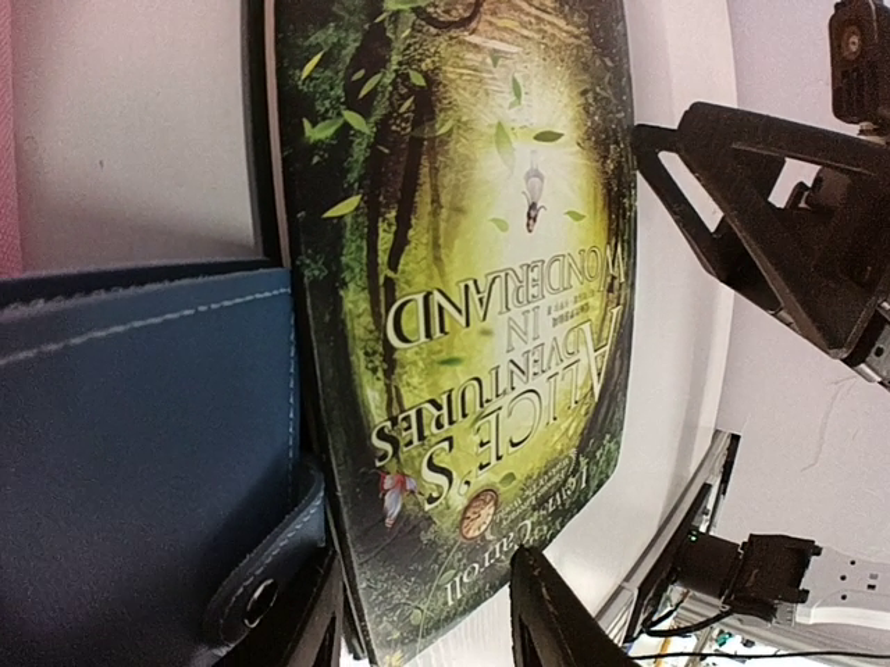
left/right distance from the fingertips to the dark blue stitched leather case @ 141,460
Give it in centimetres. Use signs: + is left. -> +4.2
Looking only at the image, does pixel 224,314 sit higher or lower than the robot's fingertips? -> higher
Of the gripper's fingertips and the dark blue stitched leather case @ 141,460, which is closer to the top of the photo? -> the dark blue stitched leather case @ 141,460
